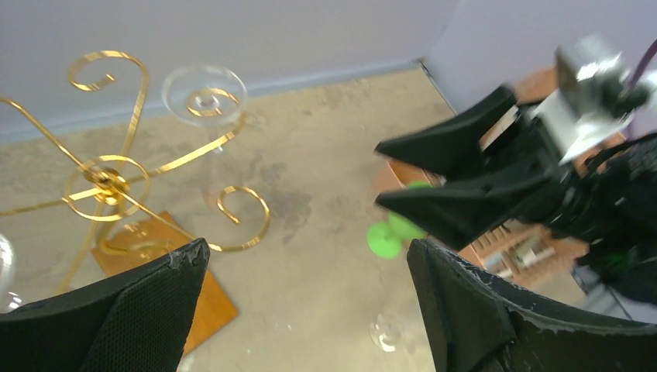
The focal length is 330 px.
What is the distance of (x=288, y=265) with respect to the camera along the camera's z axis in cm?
59.0

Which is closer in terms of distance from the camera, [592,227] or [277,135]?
[592,227]

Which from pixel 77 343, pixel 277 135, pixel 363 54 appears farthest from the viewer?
pixel 363 54

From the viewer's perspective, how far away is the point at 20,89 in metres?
0.52

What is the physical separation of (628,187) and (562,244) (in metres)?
0.57

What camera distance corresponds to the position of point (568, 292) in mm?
727

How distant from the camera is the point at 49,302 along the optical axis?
8.1 cm

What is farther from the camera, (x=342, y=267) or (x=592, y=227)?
(x=342, y=267)

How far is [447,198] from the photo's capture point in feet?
0.81

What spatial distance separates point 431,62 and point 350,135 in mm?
431

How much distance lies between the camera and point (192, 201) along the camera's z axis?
59.7 centimetres

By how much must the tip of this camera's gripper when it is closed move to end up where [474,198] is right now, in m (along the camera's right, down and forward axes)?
(0.109, -0.018, 0.090)

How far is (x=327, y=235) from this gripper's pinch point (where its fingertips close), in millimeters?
493

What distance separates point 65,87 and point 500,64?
912 mm

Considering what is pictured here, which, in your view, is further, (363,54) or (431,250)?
(363,54)

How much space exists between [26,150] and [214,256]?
36.8cm

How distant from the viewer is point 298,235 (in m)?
0.62

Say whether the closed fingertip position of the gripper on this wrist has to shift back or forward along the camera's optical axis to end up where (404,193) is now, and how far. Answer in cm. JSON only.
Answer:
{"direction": "forward", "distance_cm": 10.9}

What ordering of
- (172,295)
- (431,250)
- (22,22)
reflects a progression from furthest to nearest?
(22,22) → (431,250) → (172,295)

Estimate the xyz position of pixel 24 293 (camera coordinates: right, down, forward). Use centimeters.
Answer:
(-44.0, 14.8, 47.0)

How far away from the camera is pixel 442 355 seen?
0.12 meters

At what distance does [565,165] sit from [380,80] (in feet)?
2.34

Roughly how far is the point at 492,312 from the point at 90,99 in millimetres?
726

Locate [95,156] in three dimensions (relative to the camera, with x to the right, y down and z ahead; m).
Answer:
(-0.425, -0.059, 0.589)

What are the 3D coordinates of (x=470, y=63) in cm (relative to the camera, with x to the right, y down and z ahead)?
(36.9, -33.6, 88.9)

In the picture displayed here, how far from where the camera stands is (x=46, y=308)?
0.08m

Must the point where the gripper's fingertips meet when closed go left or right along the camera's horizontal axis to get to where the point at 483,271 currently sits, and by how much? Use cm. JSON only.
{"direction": "right", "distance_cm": 5.7}
